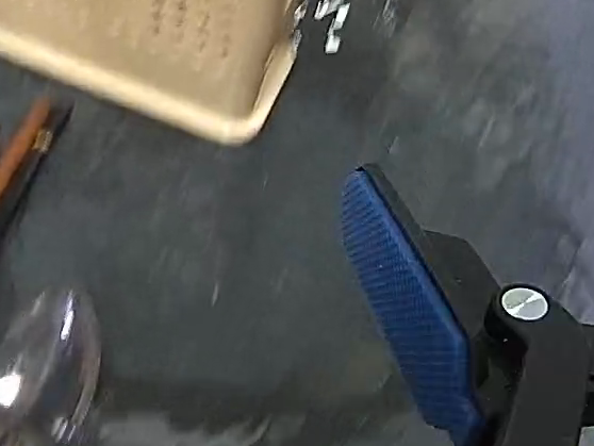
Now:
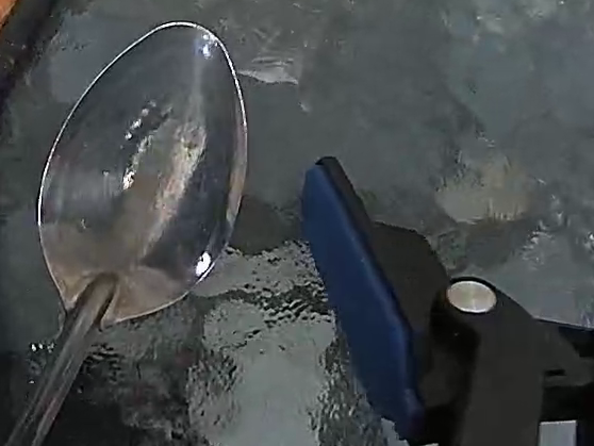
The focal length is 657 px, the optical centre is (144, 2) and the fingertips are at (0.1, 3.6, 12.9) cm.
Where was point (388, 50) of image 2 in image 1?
[248, 289]
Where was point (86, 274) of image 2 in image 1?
out of view
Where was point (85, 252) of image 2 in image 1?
out of view
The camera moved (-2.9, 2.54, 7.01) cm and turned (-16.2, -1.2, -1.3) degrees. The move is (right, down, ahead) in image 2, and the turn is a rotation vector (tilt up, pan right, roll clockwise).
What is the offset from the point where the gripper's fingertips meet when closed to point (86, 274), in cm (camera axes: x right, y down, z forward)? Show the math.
Same point in image 1: out of view, so can't triangulate
Estimated depth ~ 11.1 cm
Right of the camera ~ -1.0 cm
Down from the camera ~ 4.9 cm
From the fingertips = (right, down, depth) - fingertips = (-1.0, 4.9, 11.1) - (0.1, 3.6, 12.9) = (-1.1, 1.3, -1.8) cm
Between the fingers? yes
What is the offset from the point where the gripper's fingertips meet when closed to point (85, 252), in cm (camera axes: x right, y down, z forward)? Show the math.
Same point in image 1: out of view, so can't triangulate
Estimated depth ~ 11.1 cm
Right of the camera ~ -1.0 cm
Down from the camera ~ 4.5 cm
From the fingertips = (right, down, depth) - fingertips = (-1.0, 4.5, 11.1) - (0.1, 3.6, 12.9) = (-1.1, 0.9, -1.8) cm
Between the fingers? yes
